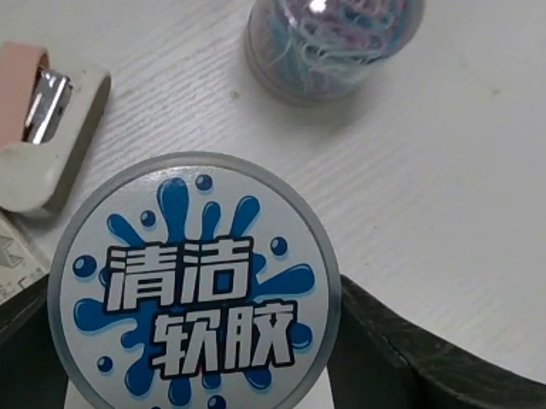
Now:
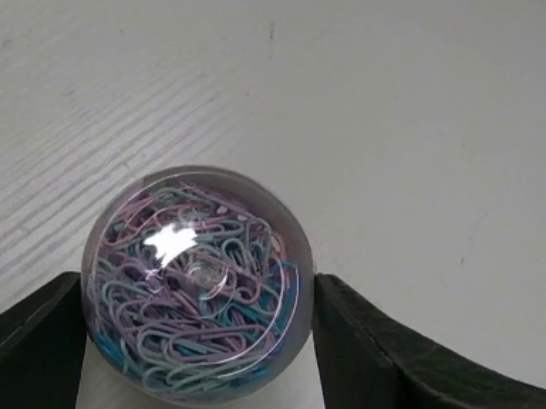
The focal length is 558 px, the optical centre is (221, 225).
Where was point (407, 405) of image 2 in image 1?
on the gripper
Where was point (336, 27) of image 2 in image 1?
out of view
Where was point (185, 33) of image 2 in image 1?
out of view
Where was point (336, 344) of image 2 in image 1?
on the gripper
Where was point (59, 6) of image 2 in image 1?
out of view
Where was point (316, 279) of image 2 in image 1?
on the gripper
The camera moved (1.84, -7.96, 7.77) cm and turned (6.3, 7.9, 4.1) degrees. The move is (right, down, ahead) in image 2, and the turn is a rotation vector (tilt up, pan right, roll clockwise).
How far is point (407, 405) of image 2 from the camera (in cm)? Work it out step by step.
Match in image 1: it moves with the camera, so can't triangulate
Estimated depth ≈ 7.5 cm
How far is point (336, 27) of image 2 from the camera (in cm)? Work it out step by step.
Match in image 1: out of view, so can't triangulate
Estimated depth ≈ 22.5 cm
